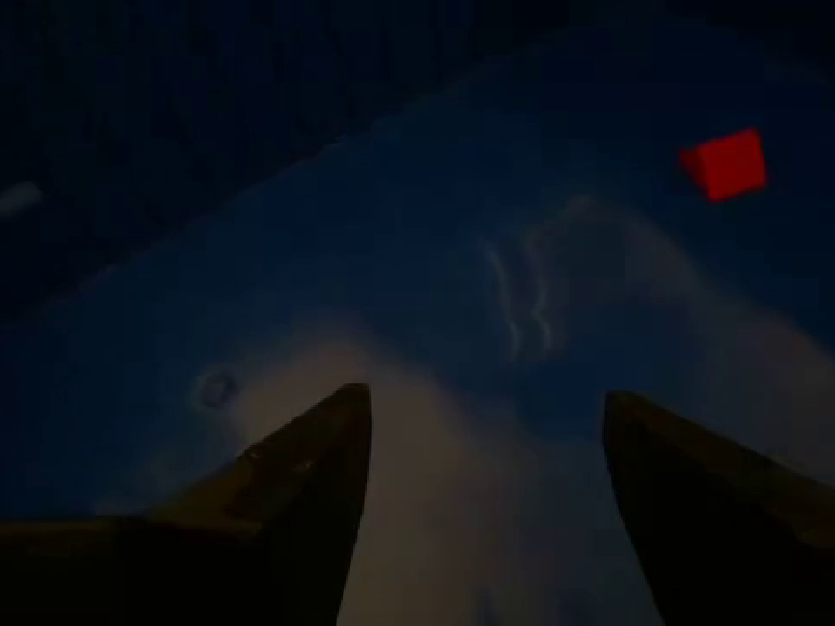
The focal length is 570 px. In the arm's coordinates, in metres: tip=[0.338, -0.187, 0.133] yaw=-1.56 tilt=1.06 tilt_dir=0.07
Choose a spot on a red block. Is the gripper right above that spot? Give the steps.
Red block: at (726, 166)
Spot straight below the gripper: (491, 582)
Error right in the picture ≈ 0.130 m
Error up in the picture ≈ 0.183 m
Picture right, in the arm's axes = (cos(yaw), sin(yaw)) = (cos(-1.56), sin(-1.56)) = (0.011, -1.000)
Picture up, in the arm's axes = (-sin(yaw), cos(yaw)) = (1.000, 0.011)
Move = error right * picture right + error up * picture up = 0.130 * (0.011, -1.000) + 0.183 * (1.000, 0.011) = (0.184, -0.128) m
Goal = tip + move = (0.338, -0.187) + (0.184, -0.128) = (0.522, -0.315) m
Distance to move = sqrt(0.184^2 + (-0.128)^2) = 0.224 m
Lined up (within 0.02 m)? 0.224 >= 0.02, so no
